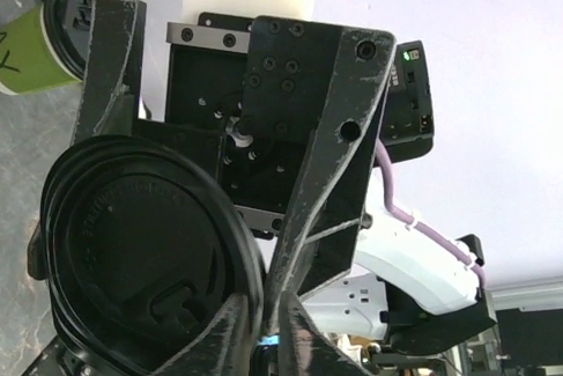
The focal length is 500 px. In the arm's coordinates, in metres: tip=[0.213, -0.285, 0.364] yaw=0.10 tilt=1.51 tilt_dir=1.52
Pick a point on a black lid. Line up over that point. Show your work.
Black lid: pixel (153, 255)
Going straight down, the gripper lands at: (126, 323)
Error right in the picture ≈ -0.008 m (as if seen from straight overhead; perspective puts the point's pixel right of the landing spot)
Error up in the picture ≈ 0.018 m
Picture right, in the arm's axes = (cos(yaw), sin(yaw)) = (cos(0.10), sin(0.10)) = (0.995, 0.100)
Picture up, in the arm's axes = (-sin(yaw), cos(yaw)) = (-0.100, 0.995)
Move = error right × picture right + error up × picture up = -0.008 × (0.995, 0.100) + 0.018 × (-0.100, 0.995) = (-0.010, 0.017) m
New position = tip + move = (0.213, -0.285) + (-0.010, 0.017) = (0.203, -0.268) m
Length of the move = √((-0.010)² + 0.017²) = 0.01972 m
Lined up before moving (within 0.02 m)? 0.01972 < 0.02, so yes
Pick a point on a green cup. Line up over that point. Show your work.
Green cup: pixel (34, 54)
Going straight down, the gripper lands at: (126, 323)
Error right in the picture ≈ 0.081 m (as if seen from straight overhead; perspective puts the point's pixel left of the landing spot)
Error up in the picture ≈ 0.332 m
Picture right, in the arm's axes = (cos(yaw), sin(yaw)) = (cos(0.10), sin(0.10)) = (0.995, 0.100)
Picture up, in the arm's axes = (-sin(yaw), cos(yaw)) = (-0.100, 0.995)
Move = error right × picture right + error up × picture up = 0.081 × (0.995, 0.100) + 0.332 × (-0.100, 0.995) = (0.047, 0.338) m
New position = tip + move = (0.213, -0.285) + (0.047, 0.338) = (0.260, 0.053) m
Length of the move = √(0.047² + 0.338²) = 0.341 m
Lined up before moving (within 0.02 m)? 0.341 ≥ 0.02, so no
